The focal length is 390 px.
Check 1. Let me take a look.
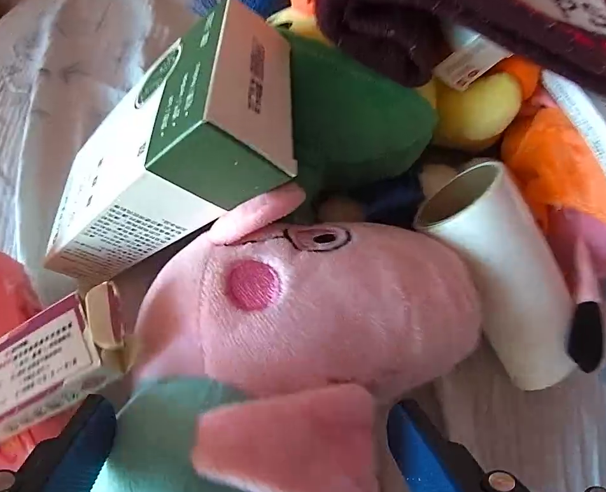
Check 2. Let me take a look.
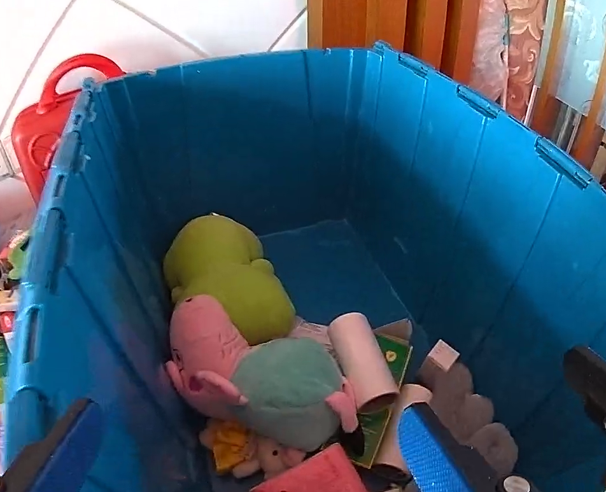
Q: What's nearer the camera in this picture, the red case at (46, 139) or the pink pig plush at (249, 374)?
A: pink pig plush
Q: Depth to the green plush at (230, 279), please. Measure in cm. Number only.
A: 42.6
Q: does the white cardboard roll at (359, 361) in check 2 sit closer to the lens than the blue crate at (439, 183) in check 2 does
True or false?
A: True
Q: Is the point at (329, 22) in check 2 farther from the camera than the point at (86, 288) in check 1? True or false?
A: True
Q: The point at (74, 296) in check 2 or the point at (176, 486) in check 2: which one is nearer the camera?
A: point at (74, 296) in check 2
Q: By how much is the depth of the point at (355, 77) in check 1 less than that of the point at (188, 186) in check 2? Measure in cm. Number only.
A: 39.0
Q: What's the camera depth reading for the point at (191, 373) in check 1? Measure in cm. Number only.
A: 10.3
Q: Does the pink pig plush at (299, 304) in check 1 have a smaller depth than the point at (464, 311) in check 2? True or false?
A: True
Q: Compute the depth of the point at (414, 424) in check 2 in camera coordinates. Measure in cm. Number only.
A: 10.2
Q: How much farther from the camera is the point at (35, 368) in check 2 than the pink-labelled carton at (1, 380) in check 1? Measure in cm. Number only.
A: 2.3
